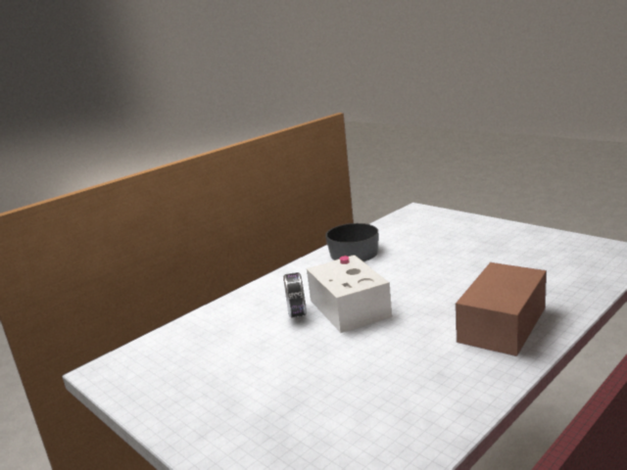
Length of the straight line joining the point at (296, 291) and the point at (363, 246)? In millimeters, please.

about 283 millimetres

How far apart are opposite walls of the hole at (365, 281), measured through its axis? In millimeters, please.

about 31 millimetres

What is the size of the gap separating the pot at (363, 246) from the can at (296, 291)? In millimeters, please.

about 191 millimetres

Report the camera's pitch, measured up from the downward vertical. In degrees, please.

about 69°

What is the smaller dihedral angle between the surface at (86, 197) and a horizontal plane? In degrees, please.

about 89°

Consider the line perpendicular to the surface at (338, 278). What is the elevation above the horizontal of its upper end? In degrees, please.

about 90°

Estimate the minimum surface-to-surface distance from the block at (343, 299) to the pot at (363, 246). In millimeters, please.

about 113 millimetres

